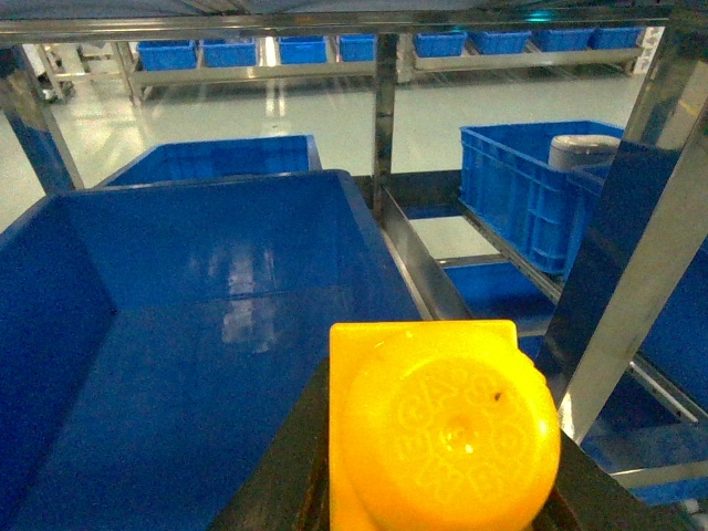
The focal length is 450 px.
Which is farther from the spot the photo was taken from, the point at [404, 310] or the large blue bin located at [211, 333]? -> The large blue bin located at [211, 333].
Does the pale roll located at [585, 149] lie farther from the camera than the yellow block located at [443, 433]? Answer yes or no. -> Yes.
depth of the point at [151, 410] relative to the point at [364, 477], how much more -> About 39.6 cm.
